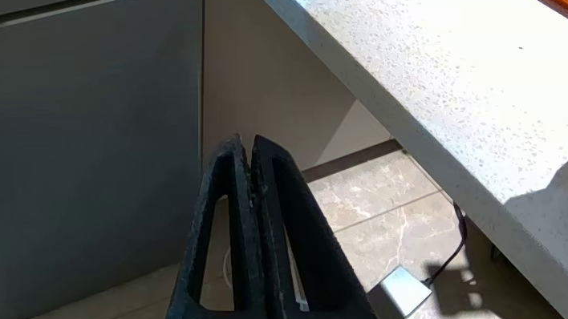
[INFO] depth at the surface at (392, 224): 1.45 metres
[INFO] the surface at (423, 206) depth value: 1.50 metres
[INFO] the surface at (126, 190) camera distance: 0.98 metres
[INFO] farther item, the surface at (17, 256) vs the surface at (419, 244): The surface at (419, 244)
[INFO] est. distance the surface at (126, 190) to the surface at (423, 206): 0.86 metres
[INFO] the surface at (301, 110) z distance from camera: 1.23 metres
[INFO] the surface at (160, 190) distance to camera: 1.04 metres
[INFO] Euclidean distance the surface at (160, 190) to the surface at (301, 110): 0.39 metres
